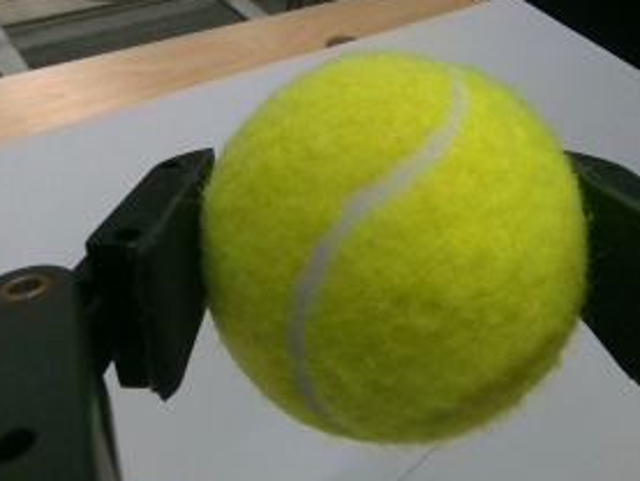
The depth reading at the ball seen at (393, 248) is 7.2 cm.
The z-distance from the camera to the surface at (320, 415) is 8.7 cm.
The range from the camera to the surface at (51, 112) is 38.5 cm.
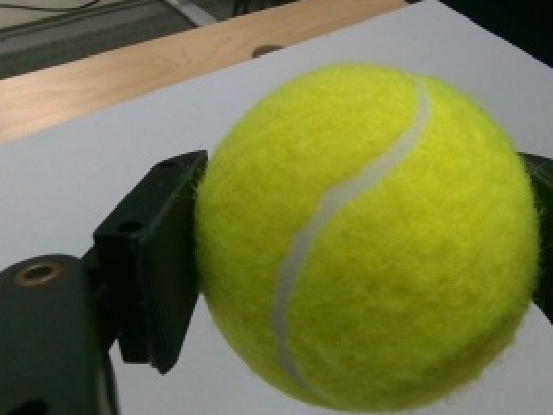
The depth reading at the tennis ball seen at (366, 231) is 7.0 cm.
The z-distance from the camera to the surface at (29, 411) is 5.5 cm.
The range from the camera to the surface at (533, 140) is 38.9 cm.
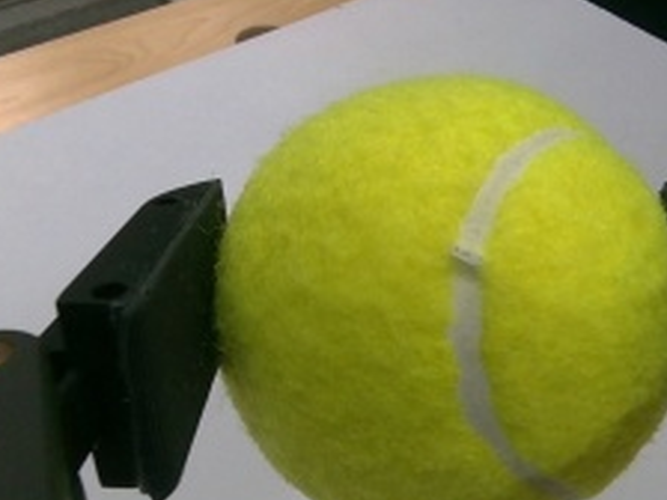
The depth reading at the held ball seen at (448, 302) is 7.5 cm.
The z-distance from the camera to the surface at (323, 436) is 8.5 cm.
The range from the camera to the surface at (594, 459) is 8.2 cm.
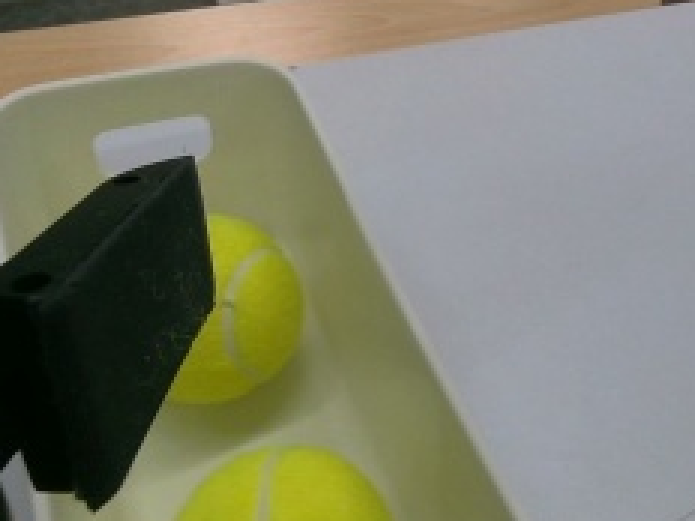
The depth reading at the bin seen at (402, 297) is 17.7 cm.
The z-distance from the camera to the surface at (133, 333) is 8.2 cm.
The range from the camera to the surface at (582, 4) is 49.6 cm.
